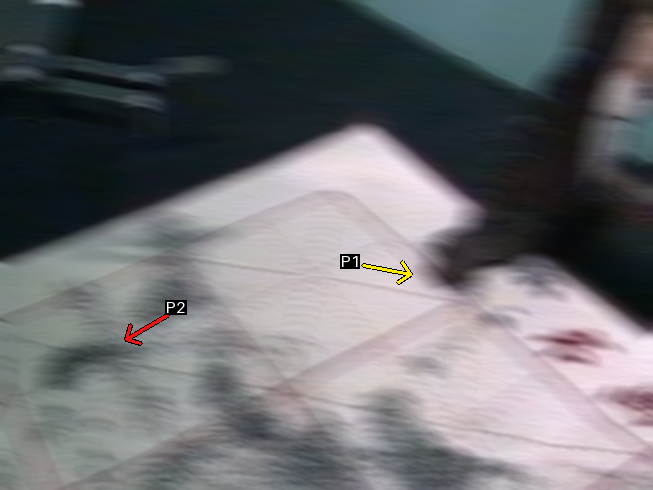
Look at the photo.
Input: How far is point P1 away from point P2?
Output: 5.4 inches
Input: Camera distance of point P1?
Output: 13.7 inches
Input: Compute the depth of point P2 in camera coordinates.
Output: 12.1 inches
